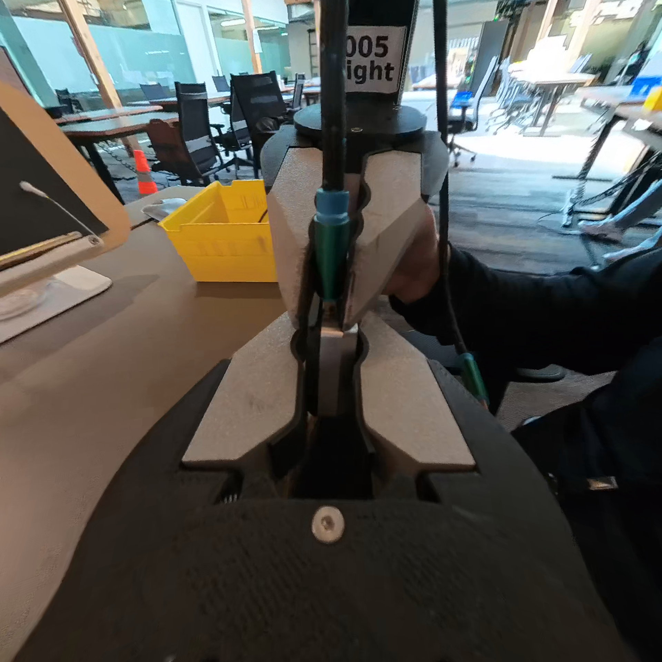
Q: Which lies at the greater depth: pixel [210, 128] or pixel [483, 300]?
A: Pixel [210, 128].
Q: Ranking pixel [349, 390] and pixel [570, 183] by distance from the camera, which comes out farther?
A: Pixel [570, 183].
Q: the camera and pixel [481, 401] more than 0.07 metres apart?
A: Yes.
